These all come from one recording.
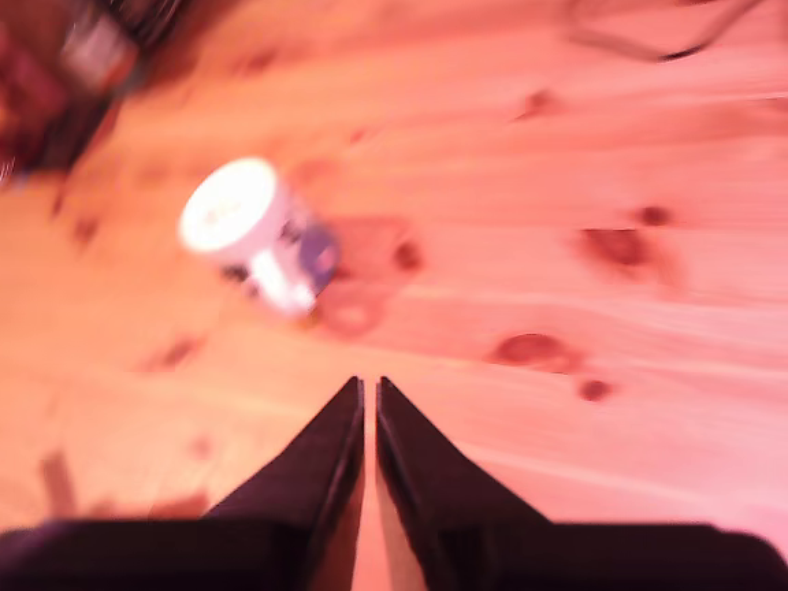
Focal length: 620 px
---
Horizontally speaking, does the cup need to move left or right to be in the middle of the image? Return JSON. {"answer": "right"}
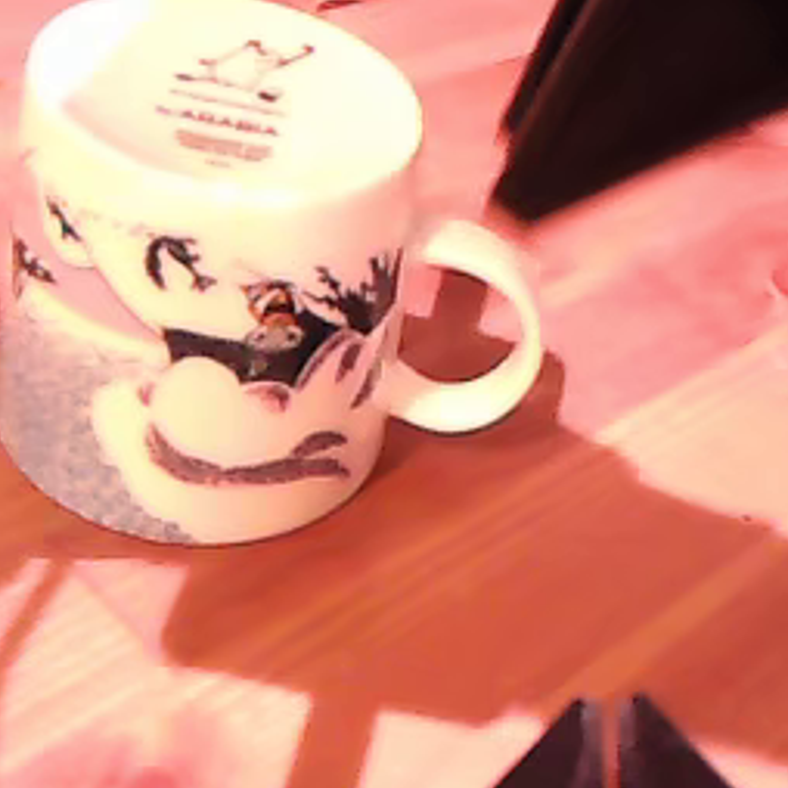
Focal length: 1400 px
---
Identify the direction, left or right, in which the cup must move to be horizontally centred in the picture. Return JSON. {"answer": "right"}
